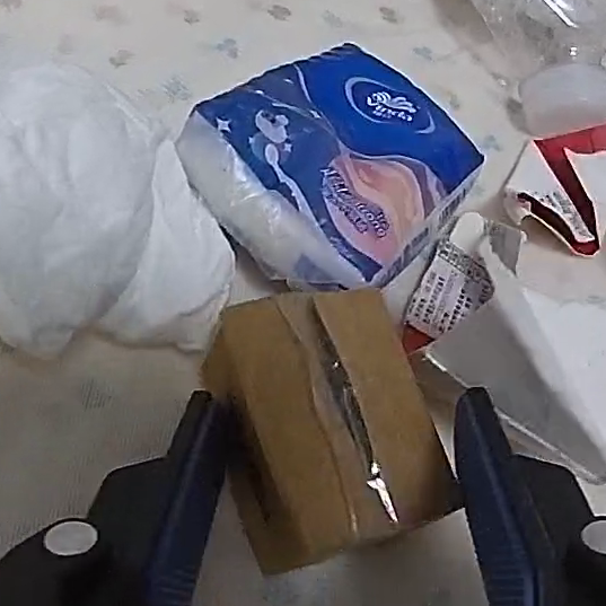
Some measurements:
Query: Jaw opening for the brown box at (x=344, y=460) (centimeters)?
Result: 3.3 cm
